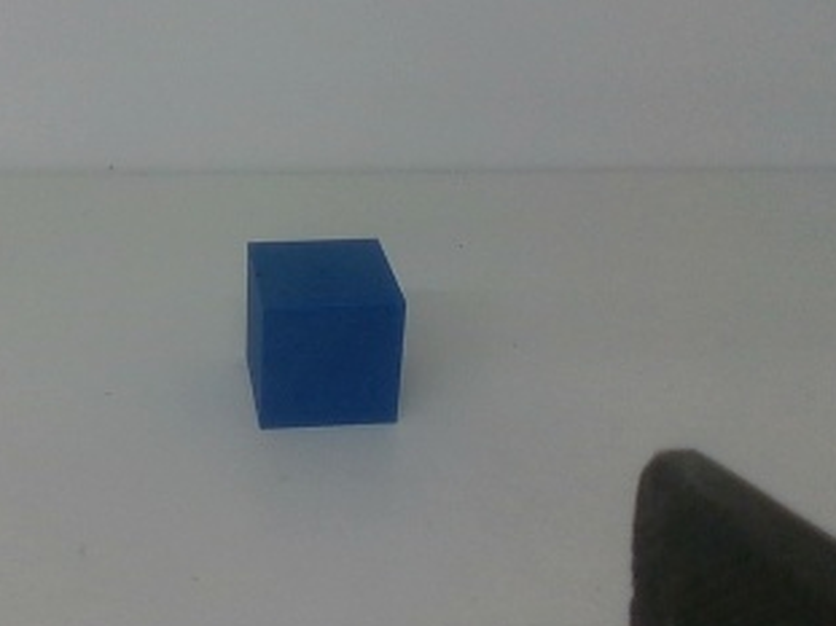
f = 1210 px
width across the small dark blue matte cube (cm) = 5.4
